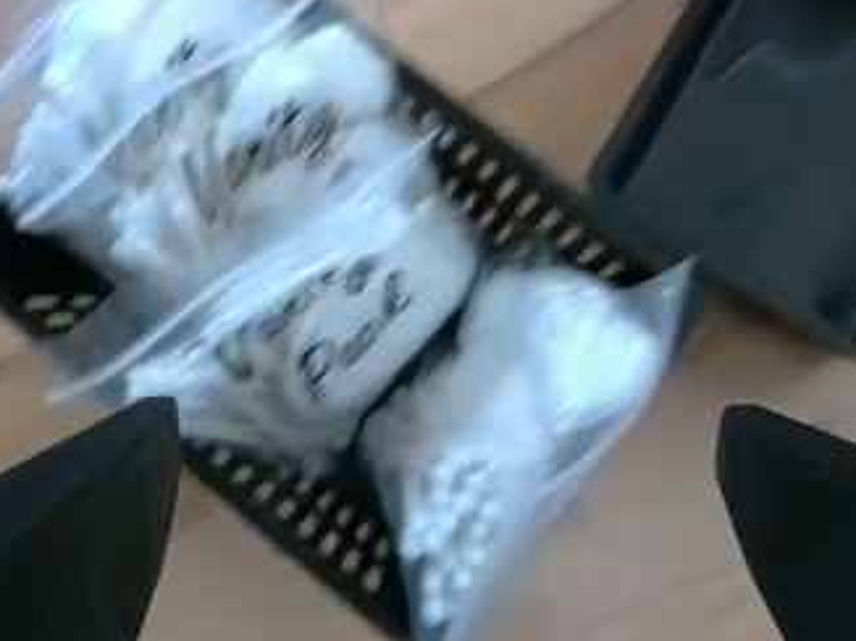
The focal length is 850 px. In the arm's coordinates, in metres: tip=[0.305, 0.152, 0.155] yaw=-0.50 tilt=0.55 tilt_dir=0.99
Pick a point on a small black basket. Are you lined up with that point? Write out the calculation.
Small black basket: pixel (313, 531)
Where the gripper would land: (398, 451)
Error right in the picture ≈ -0.020 m
Error up in the picture ≈ -0.019 m
Picture right, in the arm's axes = (cos(yaw), sin(yaw)) = (cos(-0.50), sin(-0.50)) = (0.878, -0.479)
Picture up, in the arm's axes = (-sin(yaw), cos(yaw)) = (0.479, 0.878)
Move = error right × picture right + error up × picture up = -0.020 × (0.878, -0.479) + (-0.019) × (0.479, 0.878) = (-0.027, -0.007) m
Goal = tip + move = (0.305, 0.152) + (-0.027, -0.007) = (0.278, 0.145) m
Length of the move = √((-0.027)² + (-0.007)²) = 0.028 m
Lined up (within 0.02 m)? 0.028 ≥ 0.02, so no
